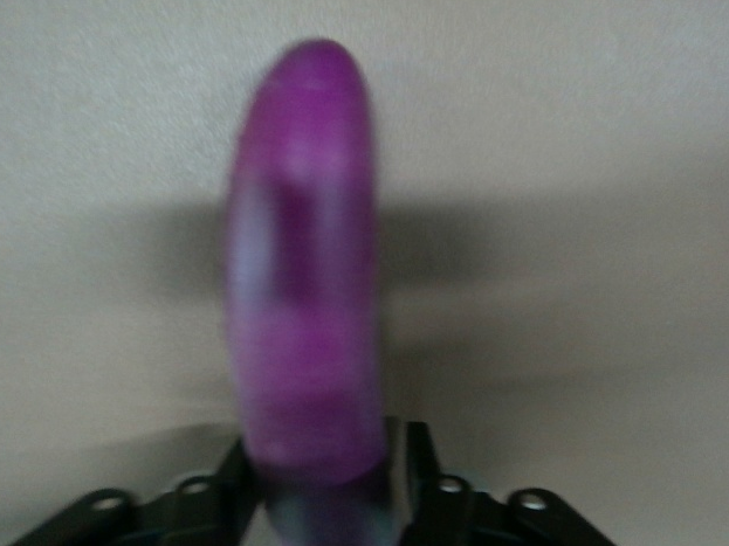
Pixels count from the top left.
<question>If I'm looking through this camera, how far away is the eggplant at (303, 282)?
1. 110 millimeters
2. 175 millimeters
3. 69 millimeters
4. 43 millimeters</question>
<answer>1.</answer>
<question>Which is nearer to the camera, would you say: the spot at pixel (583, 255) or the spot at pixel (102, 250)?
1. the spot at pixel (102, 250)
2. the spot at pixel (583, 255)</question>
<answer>1.</answer>
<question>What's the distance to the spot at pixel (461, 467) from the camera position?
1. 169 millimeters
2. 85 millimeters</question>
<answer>1.</answer>
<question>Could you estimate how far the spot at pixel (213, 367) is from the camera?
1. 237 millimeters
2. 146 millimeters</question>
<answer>2.</answer>
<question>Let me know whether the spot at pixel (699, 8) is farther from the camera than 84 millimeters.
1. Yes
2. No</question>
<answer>1.</answer>
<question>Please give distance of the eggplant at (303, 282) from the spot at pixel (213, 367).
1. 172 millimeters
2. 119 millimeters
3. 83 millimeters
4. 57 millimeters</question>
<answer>4.</answer>
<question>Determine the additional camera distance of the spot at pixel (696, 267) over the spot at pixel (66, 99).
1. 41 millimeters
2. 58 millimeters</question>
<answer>1.</answer>
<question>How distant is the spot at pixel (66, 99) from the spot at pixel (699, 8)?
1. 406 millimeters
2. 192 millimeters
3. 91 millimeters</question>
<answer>2.</answer>
